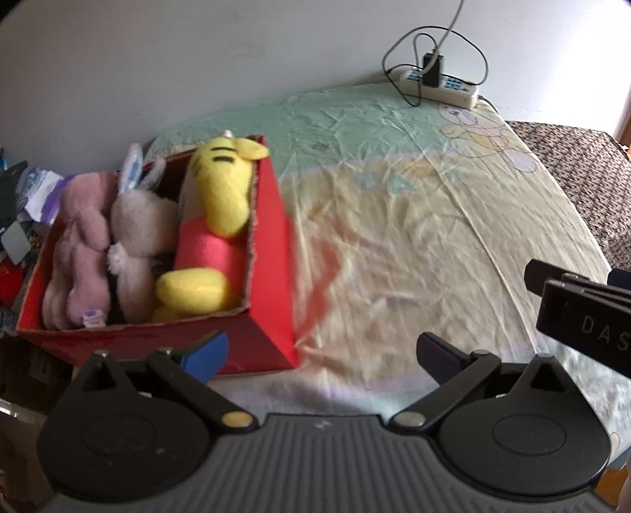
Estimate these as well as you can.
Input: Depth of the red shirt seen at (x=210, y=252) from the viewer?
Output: 189 mm
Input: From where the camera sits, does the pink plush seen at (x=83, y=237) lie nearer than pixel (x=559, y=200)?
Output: Yes
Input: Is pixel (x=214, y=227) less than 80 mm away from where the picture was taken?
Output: No
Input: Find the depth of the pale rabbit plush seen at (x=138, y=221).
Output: 197 mm
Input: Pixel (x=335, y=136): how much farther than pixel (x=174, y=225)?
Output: 241 mm
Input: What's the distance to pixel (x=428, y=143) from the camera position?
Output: 430 mm
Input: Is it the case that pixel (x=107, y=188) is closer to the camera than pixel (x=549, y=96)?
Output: Yes
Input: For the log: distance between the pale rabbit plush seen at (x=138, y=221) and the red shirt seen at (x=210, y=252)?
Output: 75 mm
